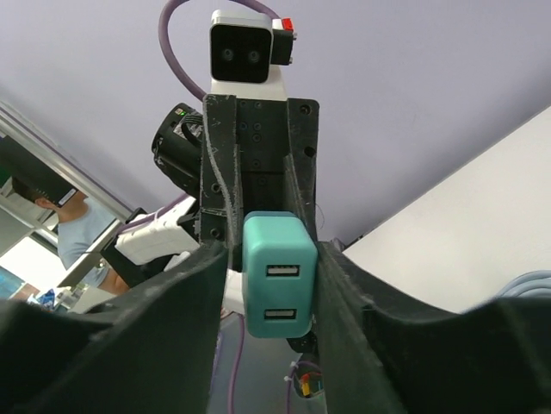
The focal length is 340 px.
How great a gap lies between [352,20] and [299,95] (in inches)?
6.13

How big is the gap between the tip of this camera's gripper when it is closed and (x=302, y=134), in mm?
95

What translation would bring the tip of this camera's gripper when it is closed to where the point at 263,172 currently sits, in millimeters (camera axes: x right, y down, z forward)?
(-4, -40, 81)

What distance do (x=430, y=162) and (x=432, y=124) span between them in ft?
0.258

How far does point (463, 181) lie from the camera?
61.6cm

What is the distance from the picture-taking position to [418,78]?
624 millimetres

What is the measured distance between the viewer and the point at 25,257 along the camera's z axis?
7.619 feet

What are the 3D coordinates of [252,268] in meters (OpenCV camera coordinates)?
(-0.007, 0.023, 0.120)

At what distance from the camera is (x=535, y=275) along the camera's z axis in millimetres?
369

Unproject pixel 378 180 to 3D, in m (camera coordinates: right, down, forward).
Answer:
(0.223, -0.050, 0.717)

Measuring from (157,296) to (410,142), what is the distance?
69.1 centimetres

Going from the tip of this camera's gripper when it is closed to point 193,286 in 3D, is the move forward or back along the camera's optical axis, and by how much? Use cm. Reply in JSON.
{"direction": "back", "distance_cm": 6.0}

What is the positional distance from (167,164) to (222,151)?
0.425ft

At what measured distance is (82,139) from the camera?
2.292 ft

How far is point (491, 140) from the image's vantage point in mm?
669

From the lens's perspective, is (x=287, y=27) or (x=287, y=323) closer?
(x=287, y=323)

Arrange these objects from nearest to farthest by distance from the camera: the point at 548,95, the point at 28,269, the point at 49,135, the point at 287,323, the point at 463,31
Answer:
the point at 287,323, the point at 463,31, the point at 548,95, the point at 49,135, the point at 28,269

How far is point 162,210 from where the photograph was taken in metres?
0.446

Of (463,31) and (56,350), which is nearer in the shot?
(56,350)

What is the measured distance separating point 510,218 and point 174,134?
481 millimetres

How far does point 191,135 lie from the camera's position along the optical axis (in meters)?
0.295

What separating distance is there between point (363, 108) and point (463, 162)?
0.793 ft

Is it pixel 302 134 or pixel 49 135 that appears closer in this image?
pixel 302 134

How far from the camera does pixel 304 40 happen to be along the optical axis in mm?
601

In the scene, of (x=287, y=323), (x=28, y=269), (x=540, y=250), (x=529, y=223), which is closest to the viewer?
(x=287, y=323)

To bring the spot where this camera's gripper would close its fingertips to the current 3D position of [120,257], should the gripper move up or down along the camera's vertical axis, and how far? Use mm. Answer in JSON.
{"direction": "down", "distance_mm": 61}

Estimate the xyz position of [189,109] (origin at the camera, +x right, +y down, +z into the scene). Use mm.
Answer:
(-75, -85, 304)
